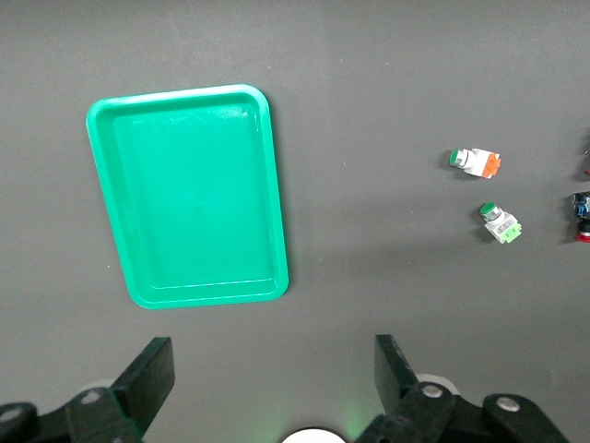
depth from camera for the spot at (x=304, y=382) Around 26.0 in.
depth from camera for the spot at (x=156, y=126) Around 21.0 in.
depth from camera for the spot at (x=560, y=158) Around 21.2 in.
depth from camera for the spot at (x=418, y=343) Around 24.9 in.
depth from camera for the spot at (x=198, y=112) Around 20.7 in.
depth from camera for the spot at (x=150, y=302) Around 23.1 in.
